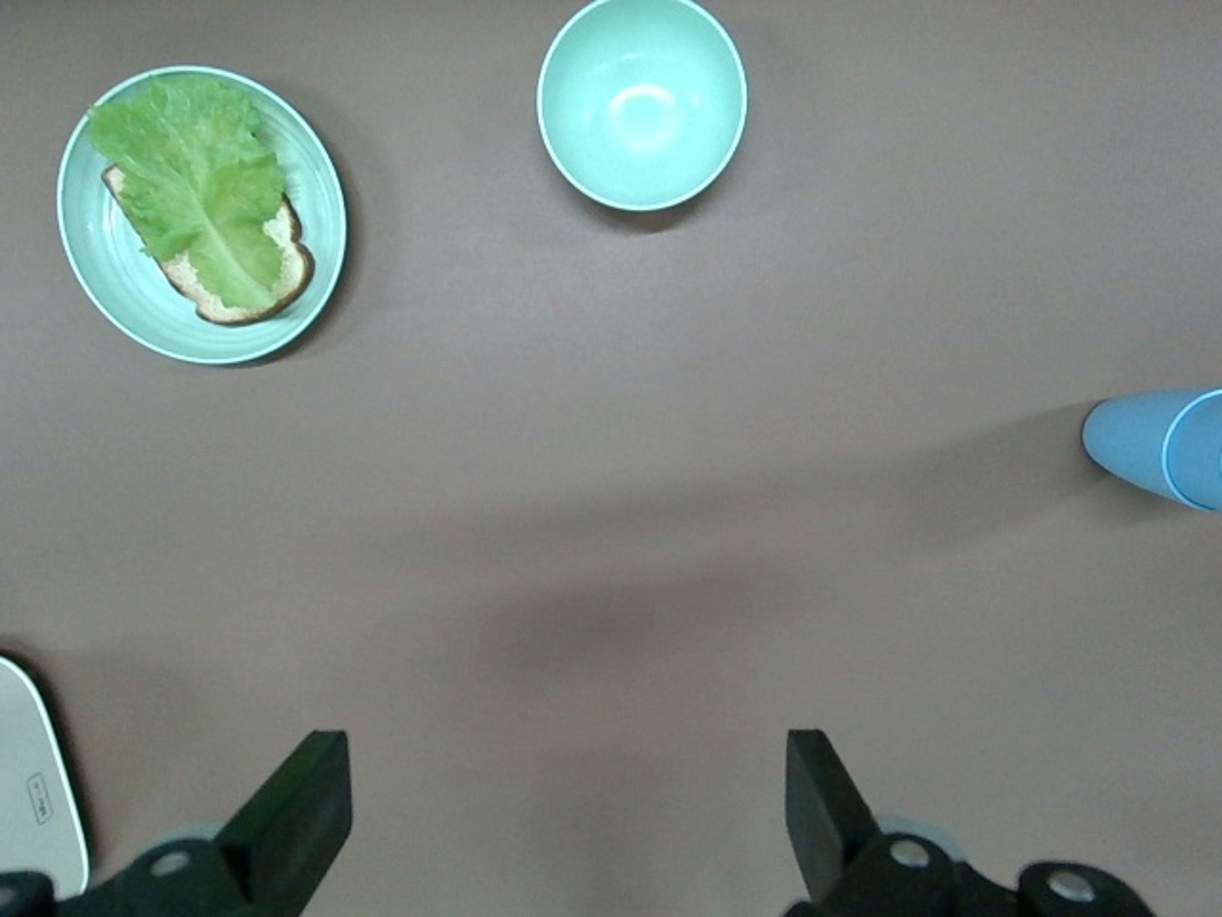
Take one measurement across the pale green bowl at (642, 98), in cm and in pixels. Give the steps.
Actual span ≈ 13.6 cm
Opposite edges: (537, 106), (747, 106)
Apparent span = 747 - 537 = 210 px
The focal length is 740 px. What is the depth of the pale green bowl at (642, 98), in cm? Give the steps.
Distance from the camera = focal length * actual span / apparent span = 740 * 13.6 / 210 = 47.9 cm
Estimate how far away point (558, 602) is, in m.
0.579
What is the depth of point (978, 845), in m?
0.616
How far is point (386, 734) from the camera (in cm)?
59.9
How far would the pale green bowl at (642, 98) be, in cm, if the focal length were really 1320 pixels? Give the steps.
Distance from the camera = focal length * actual span / apparent span = 1320 * 13.6 / 210 = 85.5 cm
